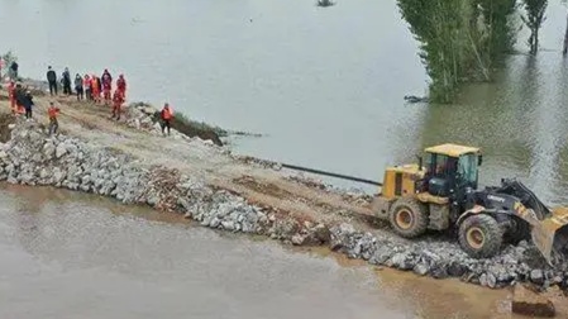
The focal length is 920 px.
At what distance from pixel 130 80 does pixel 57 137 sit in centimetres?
1716

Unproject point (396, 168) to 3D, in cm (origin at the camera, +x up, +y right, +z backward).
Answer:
(-21, 235, -1952)

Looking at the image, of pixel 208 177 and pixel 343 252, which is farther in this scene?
pixel 208 177

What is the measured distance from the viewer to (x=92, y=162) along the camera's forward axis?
2442cm

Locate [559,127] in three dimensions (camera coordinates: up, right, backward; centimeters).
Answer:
(112, 984, -3384)

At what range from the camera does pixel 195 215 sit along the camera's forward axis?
21.5 meters

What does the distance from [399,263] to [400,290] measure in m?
0.92

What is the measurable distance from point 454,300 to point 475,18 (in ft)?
95.9

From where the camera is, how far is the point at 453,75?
3894cm

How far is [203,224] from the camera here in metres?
21.2

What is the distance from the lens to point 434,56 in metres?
38.2

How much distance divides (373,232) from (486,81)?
26.1 m

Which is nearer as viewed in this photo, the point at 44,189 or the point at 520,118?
the point at 44,189

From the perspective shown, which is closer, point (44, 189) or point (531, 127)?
point (44, 189)

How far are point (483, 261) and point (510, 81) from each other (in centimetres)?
2811

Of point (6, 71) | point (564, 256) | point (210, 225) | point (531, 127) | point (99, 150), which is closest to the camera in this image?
point (564, 256)

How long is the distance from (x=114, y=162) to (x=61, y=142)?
7.15ft

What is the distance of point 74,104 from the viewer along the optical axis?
3014 cm

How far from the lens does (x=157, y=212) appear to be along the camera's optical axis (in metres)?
22.3

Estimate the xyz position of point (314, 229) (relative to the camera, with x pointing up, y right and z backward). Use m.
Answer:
(-1.51, 0.64, -19.71)

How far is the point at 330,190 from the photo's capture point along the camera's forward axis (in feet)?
74.3

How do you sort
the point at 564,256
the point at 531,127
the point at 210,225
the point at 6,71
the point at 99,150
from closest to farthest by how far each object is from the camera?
the point at 564,256 → the point at 210,225 → the point at 99,150 → the point at 531,127 → the point at 6,71

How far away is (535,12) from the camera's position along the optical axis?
50642mm
